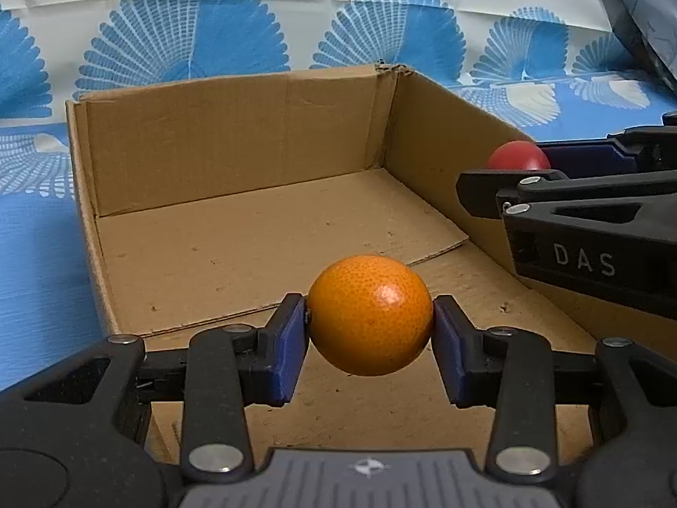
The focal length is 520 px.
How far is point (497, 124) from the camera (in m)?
0.376
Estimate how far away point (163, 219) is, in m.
0.379
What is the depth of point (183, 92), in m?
0.356
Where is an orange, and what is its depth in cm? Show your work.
Pixel: (370, 308)
Edge pixels: (365, 255), (376, 375)
Apparent span = √((376 − 365)² + (375 − 255)²) = 121 px
Actual span ≈ 3.4 cm
Depth = focal length × actual span / apparent span = 520 × 3.4 / 121 = 14.6 cm
